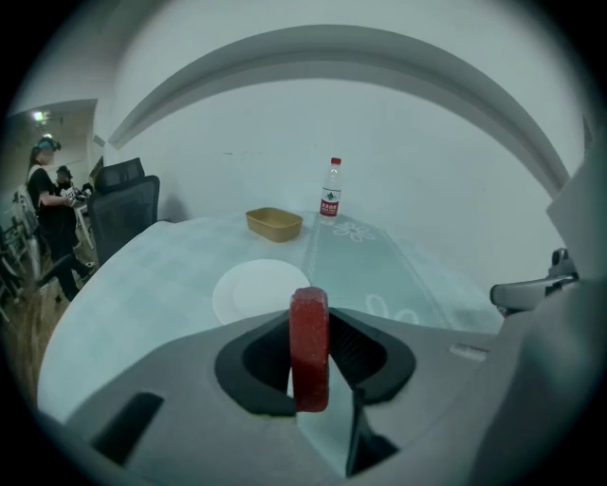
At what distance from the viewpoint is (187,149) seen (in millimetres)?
669

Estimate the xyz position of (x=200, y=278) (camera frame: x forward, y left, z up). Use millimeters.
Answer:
(228, 196, -68)

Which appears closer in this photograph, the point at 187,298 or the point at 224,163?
the point at 187,298

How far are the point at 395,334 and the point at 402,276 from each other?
29.3 centimetres

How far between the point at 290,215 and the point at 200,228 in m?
0.294

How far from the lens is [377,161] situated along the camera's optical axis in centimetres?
50.2

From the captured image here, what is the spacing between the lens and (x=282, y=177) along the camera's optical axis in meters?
0.628

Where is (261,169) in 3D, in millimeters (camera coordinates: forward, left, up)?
(634, 215, 353)

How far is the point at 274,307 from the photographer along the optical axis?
7.80 inches

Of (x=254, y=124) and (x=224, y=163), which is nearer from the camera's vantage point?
(x=254, y=124)

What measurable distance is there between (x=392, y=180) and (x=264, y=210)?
1.722 feet

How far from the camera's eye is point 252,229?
40.8 centimetres

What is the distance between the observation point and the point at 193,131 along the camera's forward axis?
606mm

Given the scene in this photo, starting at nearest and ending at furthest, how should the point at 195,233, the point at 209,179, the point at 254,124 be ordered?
1. the point at 195,233
2. the point at 254,124
3. the point at 209,179

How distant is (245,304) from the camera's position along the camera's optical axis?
0.641 ft

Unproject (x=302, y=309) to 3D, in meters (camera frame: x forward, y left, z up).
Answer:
(0.085, 0.002, -0.042)

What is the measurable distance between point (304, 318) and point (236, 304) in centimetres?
15.6

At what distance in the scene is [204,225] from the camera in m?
0.416

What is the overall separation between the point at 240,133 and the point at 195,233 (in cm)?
55.4

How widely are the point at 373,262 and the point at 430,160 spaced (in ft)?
1.736

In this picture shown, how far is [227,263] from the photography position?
277mm

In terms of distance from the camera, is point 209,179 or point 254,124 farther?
point 209,179

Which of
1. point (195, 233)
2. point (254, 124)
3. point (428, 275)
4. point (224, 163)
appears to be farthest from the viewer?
point (224, 163)
